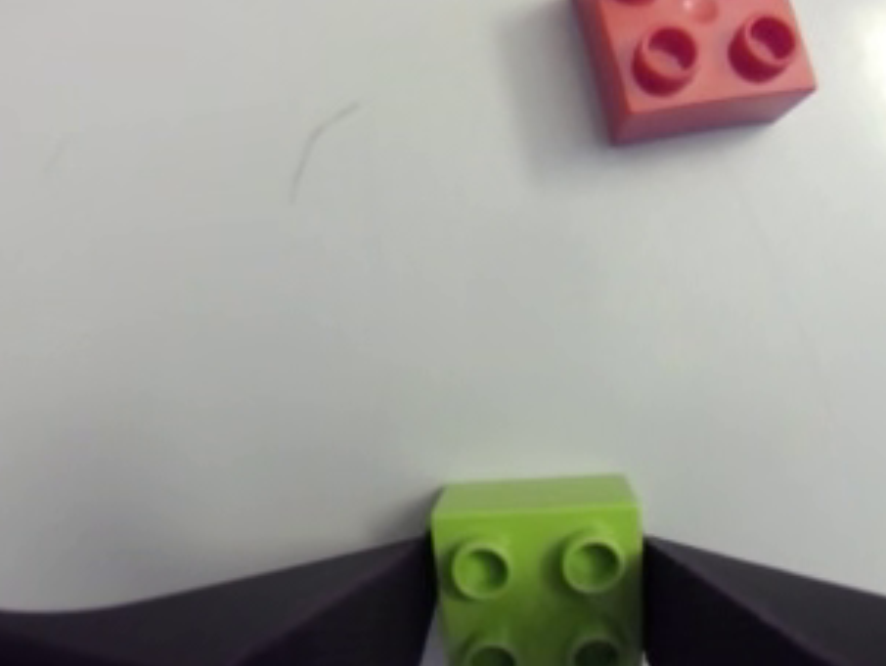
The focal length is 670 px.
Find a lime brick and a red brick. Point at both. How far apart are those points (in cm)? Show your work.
Lime brick: at (538, 582), depth ≈ 9.4 cm
Red brick: at (693, 30), depth ≈ 8.9 cm
Offset in the image plane ≈ 8.6 cm
Depth offset = 9.4 - 8.9 = 0.5 cm
Total distance = √(offset in the image plane² + depth offset²) = √(8.6² + 0.5²) = 8.6 cm
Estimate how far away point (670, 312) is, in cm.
11.2
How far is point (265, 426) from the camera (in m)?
0.115
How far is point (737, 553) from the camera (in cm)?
11.6
